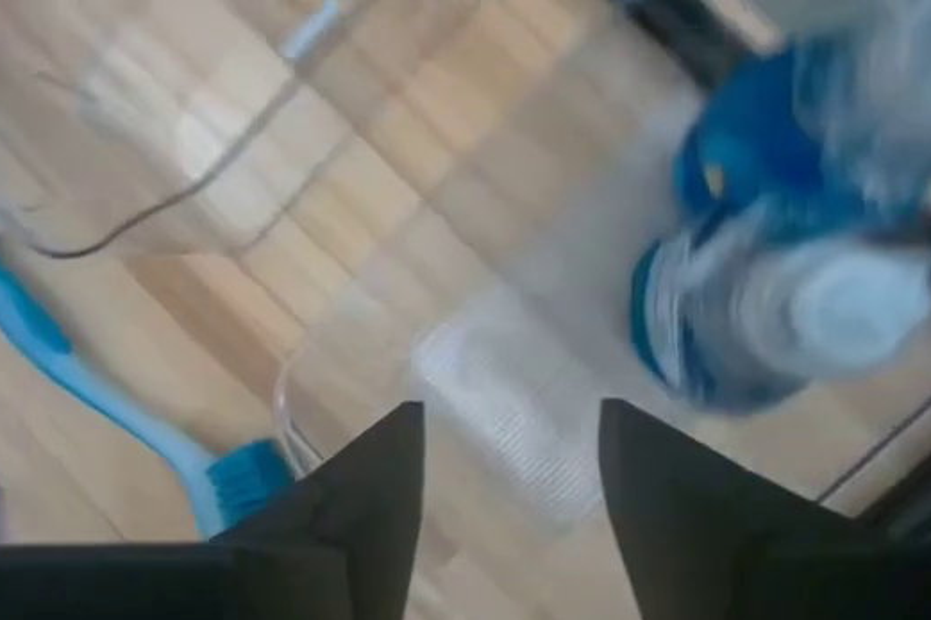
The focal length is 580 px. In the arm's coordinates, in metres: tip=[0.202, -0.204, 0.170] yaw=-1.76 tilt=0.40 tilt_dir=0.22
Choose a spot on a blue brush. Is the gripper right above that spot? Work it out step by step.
Blue brush: pixel (234, 483)
Spot straight below the gripper: (546, 367)
Offset right in the picture ≈ -0.152 m
Offset up in the picture ≈ -0.058 m
Picture right, in the arm's axes = (cos(yaw), sin(yaw)) = (cos(-1.76), sin(-1.76)) = (-0.188, -0.982)
Picture up, in the arm's axes = (-sin(yaw), cos(yaw)) = (0.982, -0.188)
Move = offset right × picture right + offset up × picture up = -0.152 × (-0.188, -0.982) + (-0.058) × (0.982, -0.188) = (-0.028, 0.160) m
Target = tip + move = (0.202, -0.204) + (-0.028, 0.160) = (0.174, -0.044) m
Distance to move = √((-0.028)² + 0.160²) = 0.162 m
Lined up (within 0.02 m)? 0.162 ≥ 0.02, so no
